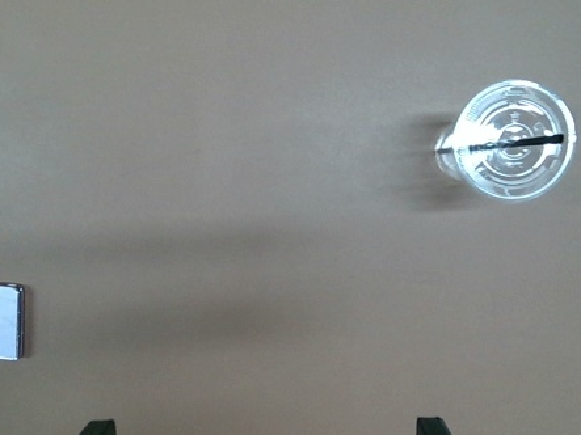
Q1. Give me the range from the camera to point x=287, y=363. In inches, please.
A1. 22.3 in.

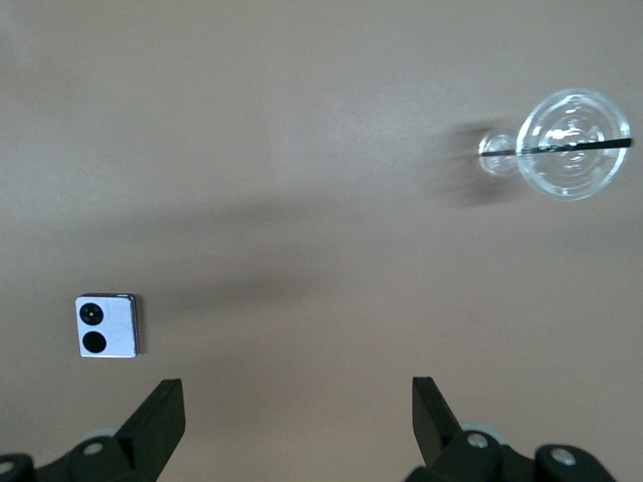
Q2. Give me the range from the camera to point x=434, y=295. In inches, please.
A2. 20.2 in.

